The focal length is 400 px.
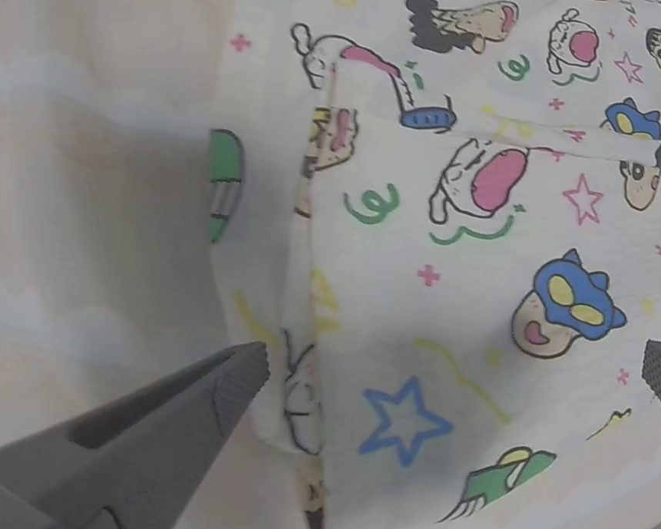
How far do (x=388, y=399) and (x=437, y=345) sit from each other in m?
0.024

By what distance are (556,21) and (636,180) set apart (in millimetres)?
103

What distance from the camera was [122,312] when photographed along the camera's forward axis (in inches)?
4.98

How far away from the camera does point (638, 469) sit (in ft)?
0.506

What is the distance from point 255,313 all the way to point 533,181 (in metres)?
0.120

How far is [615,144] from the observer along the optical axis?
0.545 ft

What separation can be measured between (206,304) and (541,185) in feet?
0.449

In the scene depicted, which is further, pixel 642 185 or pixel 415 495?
pixel 642 185

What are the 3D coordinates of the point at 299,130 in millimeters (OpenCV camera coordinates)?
(-13, -47, 140)

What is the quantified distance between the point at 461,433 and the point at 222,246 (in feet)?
0.305

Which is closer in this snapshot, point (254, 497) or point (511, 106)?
point (254, 497)

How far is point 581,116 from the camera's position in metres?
0.165

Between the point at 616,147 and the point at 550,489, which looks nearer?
the point at 550,489

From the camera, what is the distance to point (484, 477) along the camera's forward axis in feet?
0.372

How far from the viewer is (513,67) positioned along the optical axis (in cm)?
16.0

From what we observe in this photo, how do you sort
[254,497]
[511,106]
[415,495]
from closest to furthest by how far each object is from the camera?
[415,495], [254,497], [511,106]

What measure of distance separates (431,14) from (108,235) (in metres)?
0.157

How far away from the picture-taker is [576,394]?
0.129 m

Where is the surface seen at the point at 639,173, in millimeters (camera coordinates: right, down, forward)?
(161, -41, 165)

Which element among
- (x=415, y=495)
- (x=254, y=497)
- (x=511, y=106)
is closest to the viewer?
(x=415, y=495)

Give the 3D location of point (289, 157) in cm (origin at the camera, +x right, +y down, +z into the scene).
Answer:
(-1.5, -3.6, 13.8)

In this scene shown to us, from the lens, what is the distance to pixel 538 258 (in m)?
0.144

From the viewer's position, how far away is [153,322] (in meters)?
0.128
